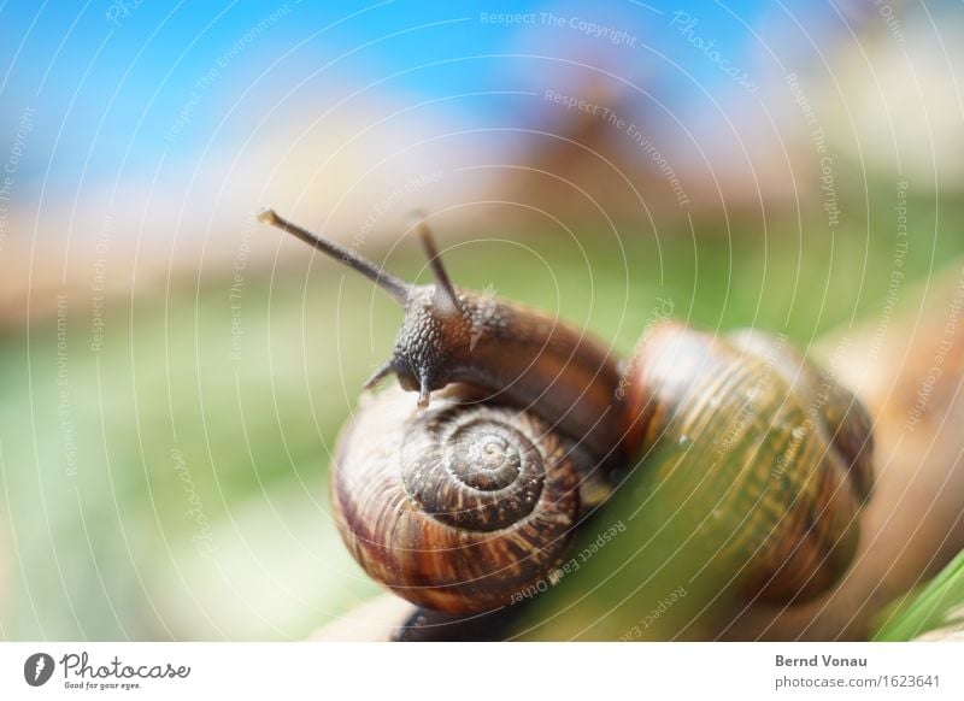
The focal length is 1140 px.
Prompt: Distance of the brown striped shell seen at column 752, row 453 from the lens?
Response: About 8.4 cm.

